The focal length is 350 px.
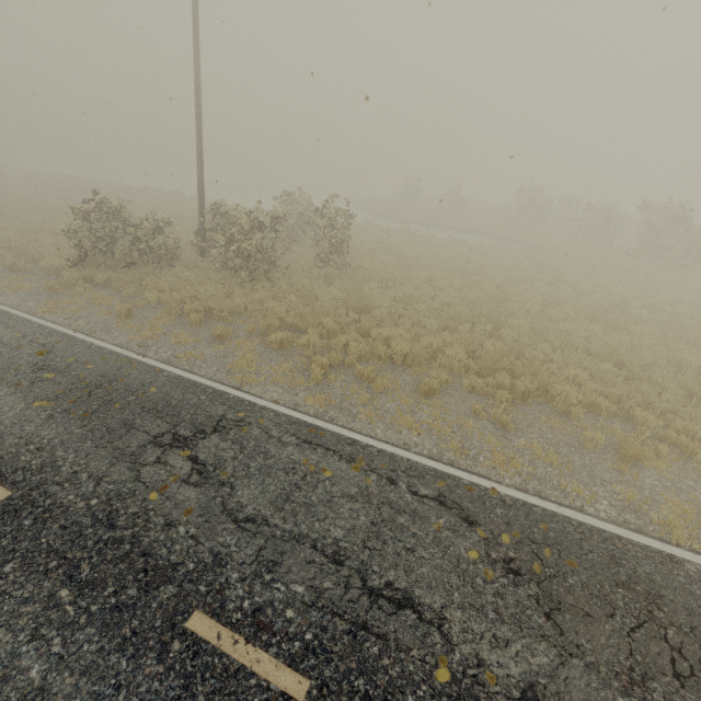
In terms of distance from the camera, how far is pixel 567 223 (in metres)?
29.7

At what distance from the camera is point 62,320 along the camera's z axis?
10.2 meters

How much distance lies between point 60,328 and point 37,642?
27.5 feet

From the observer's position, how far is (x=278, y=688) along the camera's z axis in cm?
350

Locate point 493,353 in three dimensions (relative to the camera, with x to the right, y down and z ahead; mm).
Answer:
(3721, 71, 9125)

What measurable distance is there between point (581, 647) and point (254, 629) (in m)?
3.70

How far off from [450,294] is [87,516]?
1253 centimetres

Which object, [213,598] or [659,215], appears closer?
[213,598]

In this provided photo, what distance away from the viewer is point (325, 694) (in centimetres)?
348

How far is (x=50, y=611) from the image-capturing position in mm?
3936

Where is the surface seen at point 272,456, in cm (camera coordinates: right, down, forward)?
(-137, 185, 613)

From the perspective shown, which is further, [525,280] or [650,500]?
[525,280]

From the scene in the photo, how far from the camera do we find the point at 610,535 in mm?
5320

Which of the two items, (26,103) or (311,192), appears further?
(26,103)

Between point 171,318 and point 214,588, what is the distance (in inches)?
333

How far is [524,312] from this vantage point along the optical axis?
1303cm

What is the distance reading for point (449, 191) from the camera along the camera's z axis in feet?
106

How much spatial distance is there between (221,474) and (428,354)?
248 inches

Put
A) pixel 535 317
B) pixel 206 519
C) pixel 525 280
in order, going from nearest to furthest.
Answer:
pixel 206 519, pixel 535 317, pixel 525 280

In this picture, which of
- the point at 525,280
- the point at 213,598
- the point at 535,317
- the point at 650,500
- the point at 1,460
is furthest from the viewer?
the point at 525,280

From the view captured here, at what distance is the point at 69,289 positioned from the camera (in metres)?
12.2
